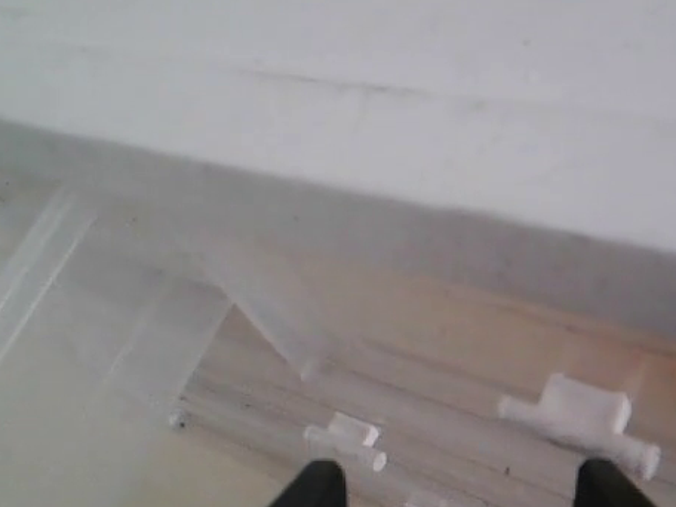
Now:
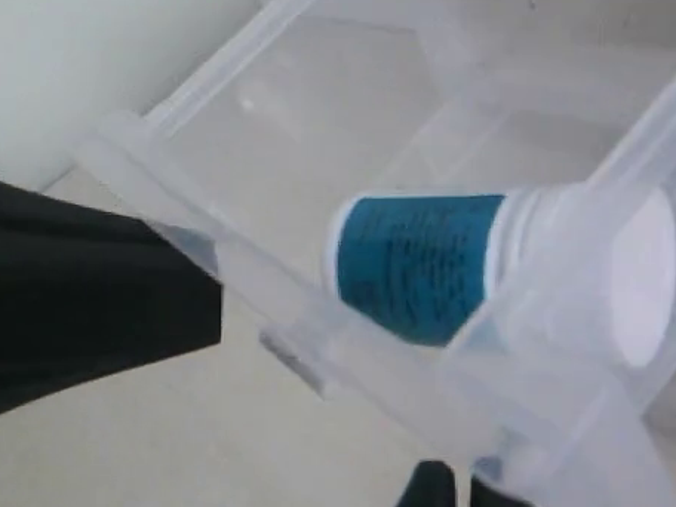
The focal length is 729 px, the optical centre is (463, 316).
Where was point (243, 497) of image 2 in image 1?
out of view
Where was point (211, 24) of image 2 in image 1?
out of view
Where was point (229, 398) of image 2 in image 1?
out of view
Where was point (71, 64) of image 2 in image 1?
out of view
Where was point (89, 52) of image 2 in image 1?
out of view
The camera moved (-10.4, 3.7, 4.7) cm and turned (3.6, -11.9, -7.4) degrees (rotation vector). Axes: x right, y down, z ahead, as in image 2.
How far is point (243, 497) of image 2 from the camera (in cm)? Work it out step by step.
In image 1: out of view, so can't triangulate
Estimated depth ≈ 37.8 cm
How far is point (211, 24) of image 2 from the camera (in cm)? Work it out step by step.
In image 1: out of view, so can't triangulate
Estimated depth ≈ 76.9 cm
